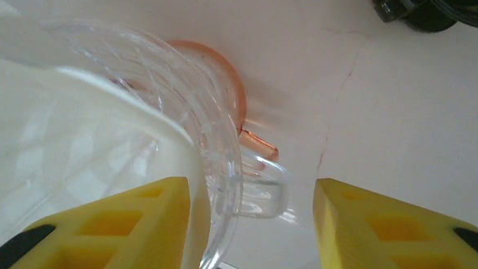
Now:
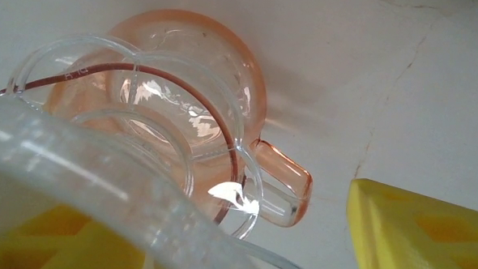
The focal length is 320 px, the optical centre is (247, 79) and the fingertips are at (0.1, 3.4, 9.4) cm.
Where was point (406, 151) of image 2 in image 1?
[356, 141]
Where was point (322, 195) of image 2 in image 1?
[296, 180]
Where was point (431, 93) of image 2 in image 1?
[368, 95]
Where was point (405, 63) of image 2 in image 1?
[346, 73]
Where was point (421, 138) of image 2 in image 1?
[366, 130]
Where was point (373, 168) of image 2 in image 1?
[334, 156]
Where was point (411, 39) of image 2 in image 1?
[348, 55]
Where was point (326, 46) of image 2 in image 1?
[288, 63]
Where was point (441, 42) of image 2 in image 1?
[369, 57]
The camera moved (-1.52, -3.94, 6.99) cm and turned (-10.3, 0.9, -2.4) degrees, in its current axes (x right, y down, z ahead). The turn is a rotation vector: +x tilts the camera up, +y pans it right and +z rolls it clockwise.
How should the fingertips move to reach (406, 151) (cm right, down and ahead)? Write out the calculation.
Same point in image 1: (356, 141)
Lens distortion: small
Corrected for the turn = (356, 141) rotated by (10.3, -0.9, 2.4) degrees = (347, 87)
Shift in y = 87 - 151 = -64 px
Pixels from centre = 87 - 79 = 8 px
Depth = (focal length × move down - pixels from centre × move ahead) / shift = (320 × (-3.94) - 8 × 6.99) / (-64) = (-1260.8 - 55.92) / (-64) = -1316.72 / (-64) = 20.6 cm
Right of the camera ≈ 10.4 cm
Down from the camera ≈ 4.7 cm
Offset = (right, down, depth) - fingertips = (10.4, 4.7, 20.6) - (0.1, 3.4, 9.4) = (10.3, 1.3, 11.2) cm
Between the fingers? no
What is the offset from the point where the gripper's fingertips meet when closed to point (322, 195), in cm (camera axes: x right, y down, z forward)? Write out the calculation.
Same point in image 1: (296, 180)
Lens distortion: small
Corrected for the turn = (296, 180) rotated by (10.3, -0.9, 2.4) degrees = (286, 121)
Shift in y = 121 - 195 = -74 px
Pixels from centre = 121 - 79 = 42 px
Depth = (focal length × move down - pixels from centre × move ahead) / shift = (320 × (-3.94) - 42 × 6.99) / (-74) = (-1260.8 - 293.58) / (-74) = -1554.38 / (-74) = 21.0 cm
Right of the camera ≈ 5.0 cm
Down from the camera ≈ 7.7 cm
Offset = (right, down, depth) - fingertips = (5.0, 7.7, 21.0) - (0.1, 3.4, 9.4) = (4.9, 4.3, 11.6) cm
Between the fingers? no
